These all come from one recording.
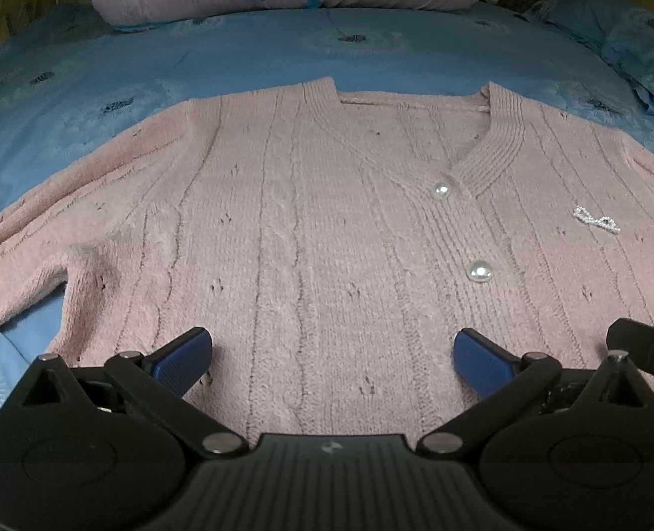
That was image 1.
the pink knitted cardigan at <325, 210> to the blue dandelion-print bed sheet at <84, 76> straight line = 53.5cm
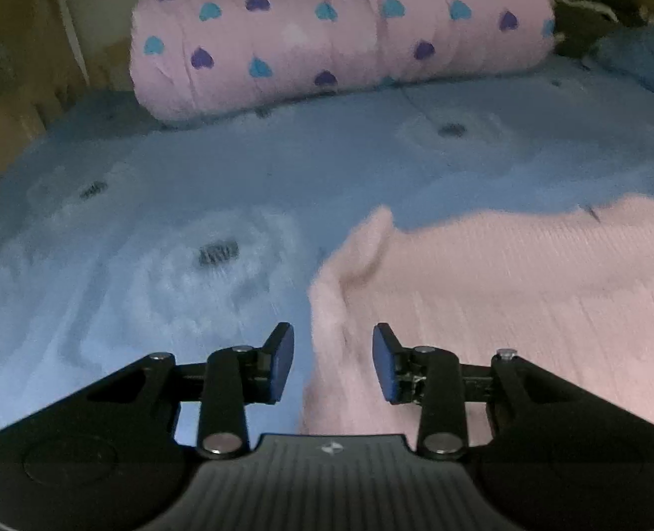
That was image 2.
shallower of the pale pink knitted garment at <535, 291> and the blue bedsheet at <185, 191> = The pale pink knitted garment
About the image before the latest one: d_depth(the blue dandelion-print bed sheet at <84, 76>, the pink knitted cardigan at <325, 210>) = 23.8cm
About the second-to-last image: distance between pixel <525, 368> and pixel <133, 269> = 19.3cm
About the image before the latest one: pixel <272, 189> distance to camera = 22.9cm
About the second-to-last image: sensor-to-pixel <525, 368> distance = 9.2cm
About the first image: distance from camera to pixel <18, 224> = 20.9cm
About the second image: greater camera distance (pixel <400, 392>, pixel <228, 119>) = Pixel <228, 119>
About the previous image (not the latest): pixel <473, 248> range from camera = 18.8cm
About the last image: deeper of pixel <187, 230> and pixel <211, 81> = Pixel <211, 81>
